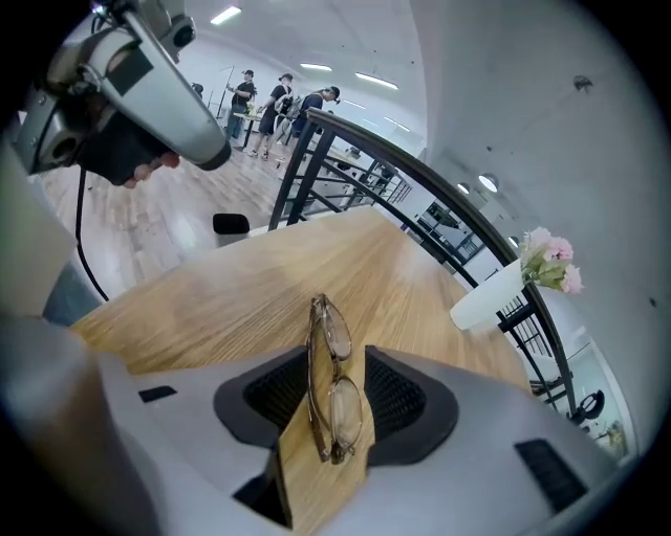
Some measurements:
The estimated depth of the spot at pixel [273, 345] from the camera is 0.126 meters.
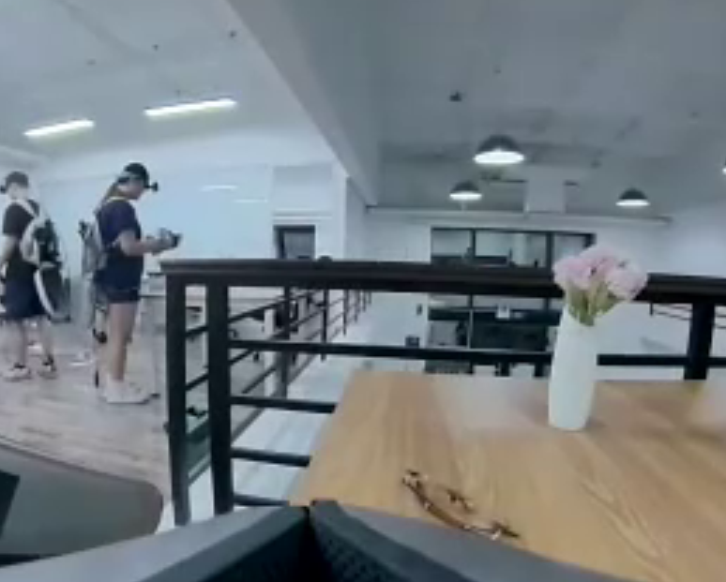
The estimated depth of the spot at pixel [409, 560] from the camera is 0.078 meters.
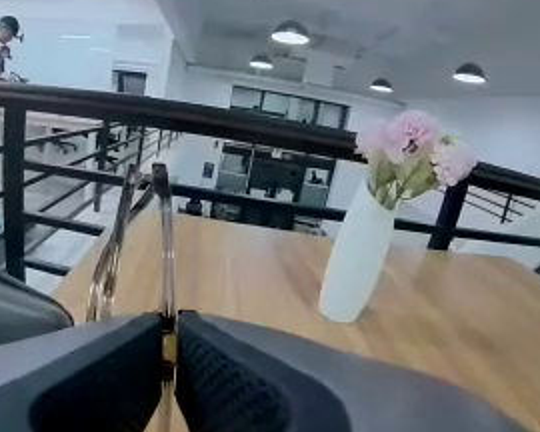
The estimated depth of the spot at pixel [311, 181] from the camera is 6.917 meters.
